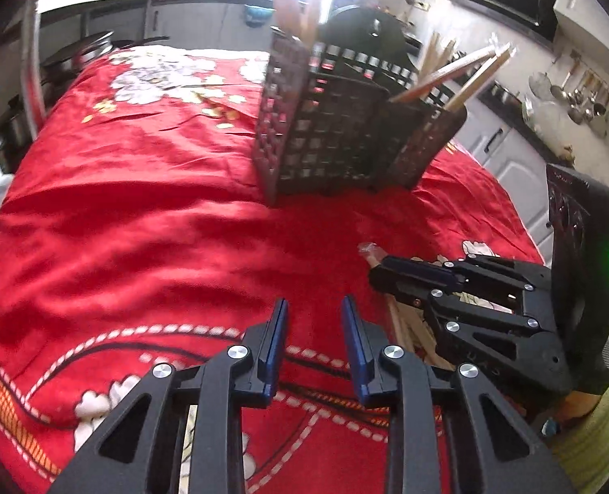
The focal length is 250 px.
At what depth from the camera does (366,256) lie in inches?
7.21

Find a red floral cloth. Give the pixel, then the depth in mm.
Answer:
(148, 215), 149 mm

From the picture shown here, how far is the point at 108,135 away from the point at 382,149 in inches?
10.65

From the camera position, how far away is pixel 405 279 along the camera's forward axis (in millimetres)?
147

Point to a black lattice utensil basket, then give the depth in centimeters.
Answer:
(335, 134), 16.1 centimeters

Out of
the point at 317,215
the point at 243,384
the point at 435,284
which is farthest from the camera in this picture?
the point at 317,215

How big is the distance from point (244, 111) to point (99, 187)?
0.188m

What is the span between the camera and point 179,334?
4.67 inches

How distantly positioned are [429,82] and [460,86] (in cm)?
103.7

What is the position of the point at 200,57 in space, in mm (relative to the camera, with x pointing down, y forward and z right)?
(-326, 311, -182)

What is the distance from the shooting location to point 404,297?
14.3 centimetres

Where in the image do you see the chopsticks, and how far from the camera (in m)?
(400, 325), 0.154 m

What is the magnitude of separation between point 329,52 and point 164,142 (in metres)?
0.165

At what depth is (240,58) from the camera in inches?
13.54

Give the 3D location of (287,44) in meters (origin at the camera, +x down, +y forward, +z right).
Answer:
(-0.128, 0.119, -0.012)

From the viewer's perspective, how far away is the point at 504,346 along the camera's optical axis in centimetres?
8.0

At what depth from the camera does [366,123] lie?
0.161 m

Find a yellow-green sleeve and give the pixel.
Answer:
[596, 430]

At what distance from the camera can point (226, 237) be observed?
0.519ft

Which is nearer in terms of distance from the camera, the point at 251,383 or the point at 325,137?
the point at 251,383

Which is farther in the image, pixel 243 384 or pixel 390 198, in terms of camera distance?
pixel 390 198
